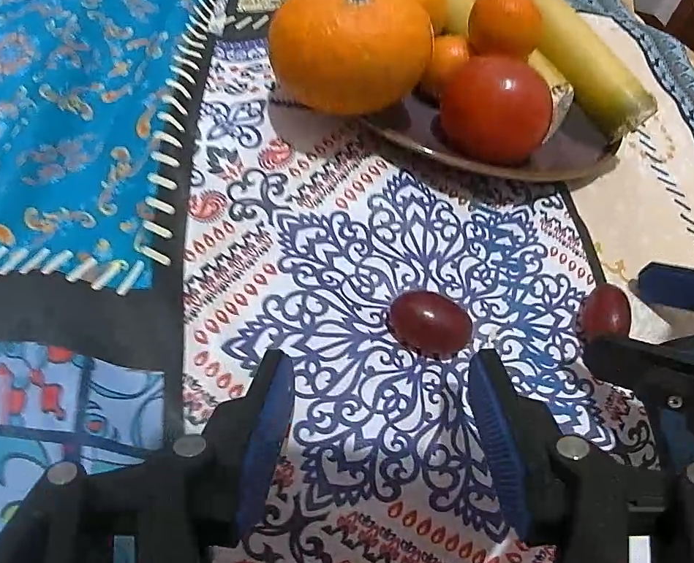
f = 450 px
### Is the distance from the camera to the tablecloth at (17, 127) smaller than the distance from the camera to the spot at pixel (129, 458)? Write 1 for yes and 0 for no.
0

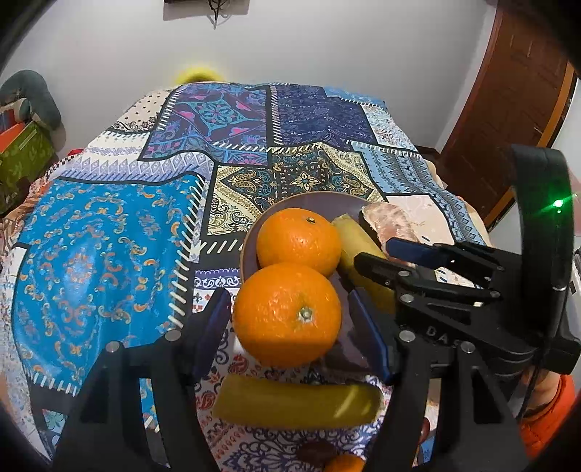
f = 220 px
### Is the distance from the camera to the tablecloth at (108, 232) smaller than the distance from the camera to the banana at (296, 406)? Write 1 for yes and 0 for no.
0

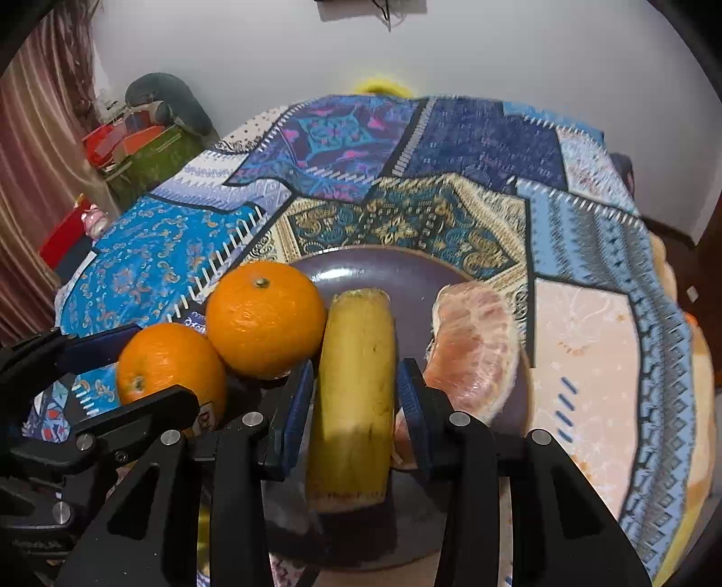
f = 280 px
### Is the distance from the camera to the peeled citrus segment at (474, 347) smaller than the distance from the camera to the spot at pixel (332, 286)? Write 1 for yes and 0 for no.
1

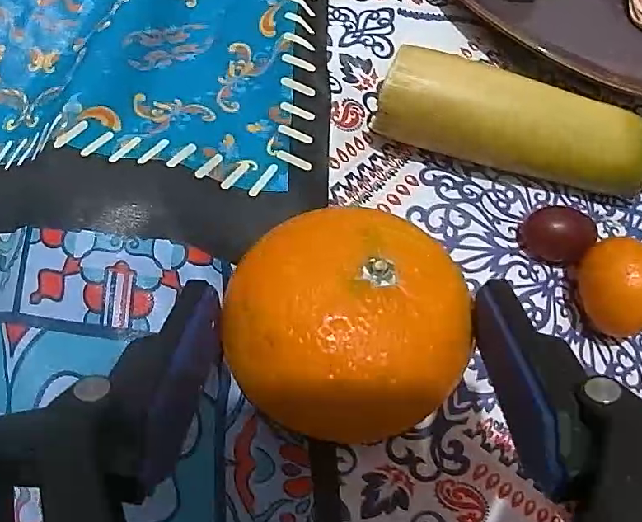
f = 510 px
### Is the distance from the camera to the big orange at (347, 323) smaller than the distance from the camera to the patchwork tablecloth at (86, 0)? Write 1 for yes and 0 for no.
1

